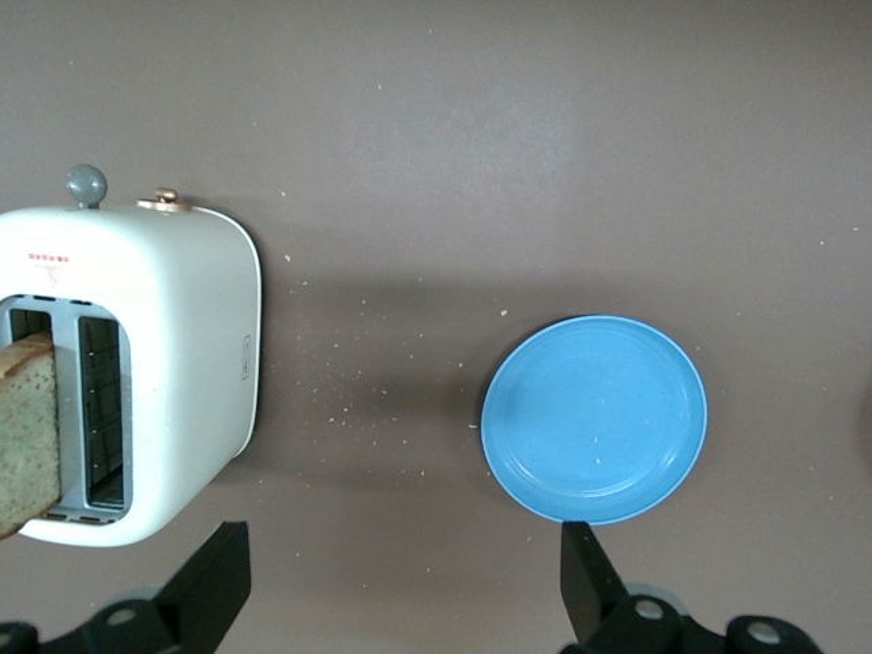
Q1. Nudging the blue plate near (594, 414) so it sits further from the image's vertical centre line means moving it which way, right or left?
(A) left (B) right
A1. B

Q2. From the camera's own point of view, is the toaster toward its right or left?
(A) left (B) right
A2. A

Q3. Suppose a toy car drives from the toaster straight to the photo's left side. Does it have to cross the middle of the photo?
(A) no (B) yes
A3. A

